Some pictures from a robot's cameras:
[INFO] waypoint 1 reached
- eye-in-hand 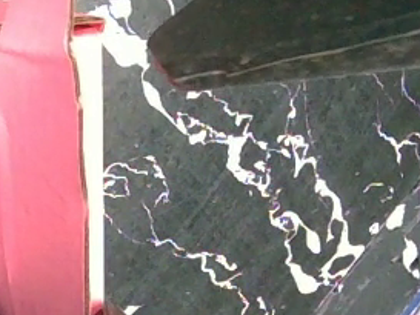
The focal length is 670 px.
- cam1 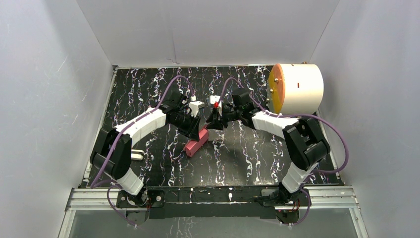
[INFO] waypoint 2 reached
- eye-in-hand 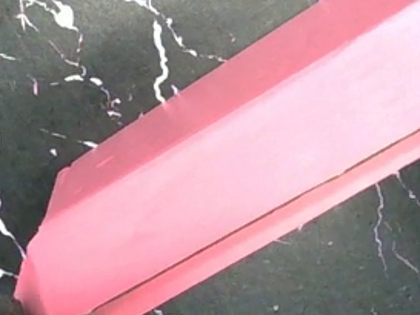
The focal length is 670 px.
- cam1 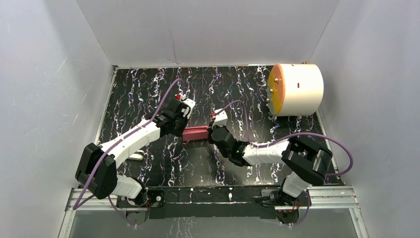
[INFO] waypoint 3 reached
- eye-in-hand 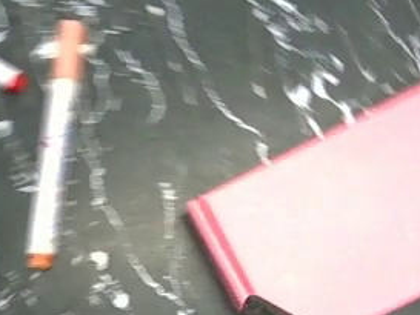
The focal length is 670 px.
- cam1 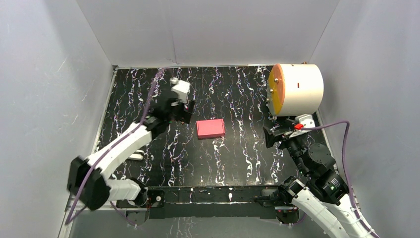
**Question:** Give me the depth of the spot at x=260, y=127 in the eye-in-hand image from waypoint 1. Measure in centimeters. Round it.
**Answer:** 27

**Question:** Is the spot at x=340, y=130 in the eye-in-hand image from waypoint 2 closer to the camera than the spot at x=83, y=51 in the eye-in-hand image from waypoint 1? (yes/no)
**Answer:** No

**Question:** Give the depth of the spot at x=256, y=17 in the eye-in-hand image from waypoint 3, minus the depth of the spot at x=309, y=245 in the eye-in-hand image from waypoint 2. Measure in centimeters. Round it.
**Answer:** 12

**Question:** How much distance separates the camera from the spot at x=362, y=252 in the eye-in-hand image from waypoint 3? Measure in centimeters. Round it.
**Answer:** 30

